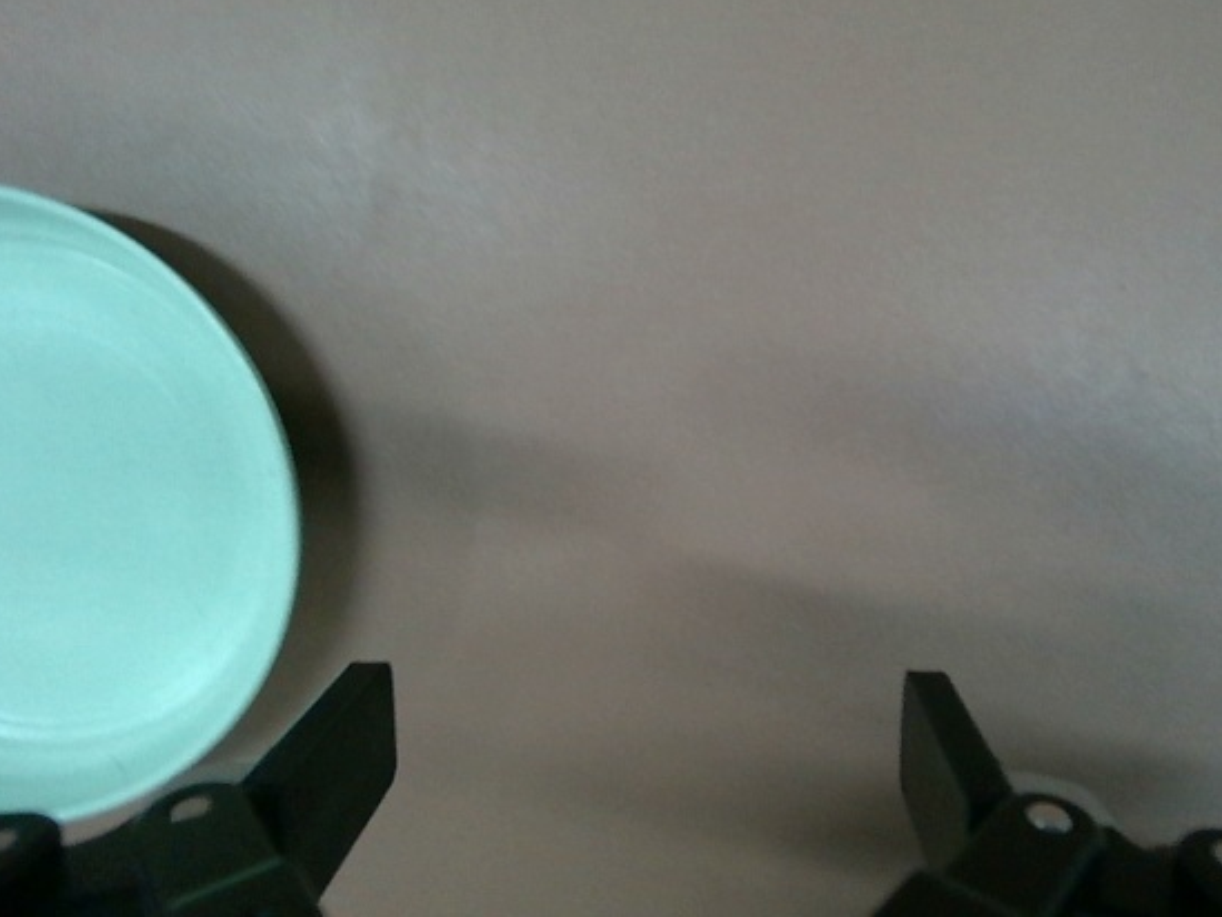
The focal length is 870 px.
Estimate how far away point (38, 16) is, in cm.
26.6
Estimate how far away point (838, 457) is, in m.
0.276
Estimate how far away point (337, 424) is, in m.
0.278
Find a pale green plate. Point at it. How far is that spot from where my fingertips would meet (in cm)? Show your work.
Where the fingertips would meet: pixel (649, 718), depth ≈ 16.4 cm
Pale green plate: pixel (141, 484), depth ≈ 27.7 cm
Forward = object depth - fingertip depth = 27.7 - 16.4 = 11.3 cm
Right of the fingertips ≈ -17.2 cm
Down from the fingertips ≈ -3.3 cm
Straight-line distance = √(forward² + right² + down²) = √(11.3² + (-17.2)² + (-3.3)²) = 20.8 cm
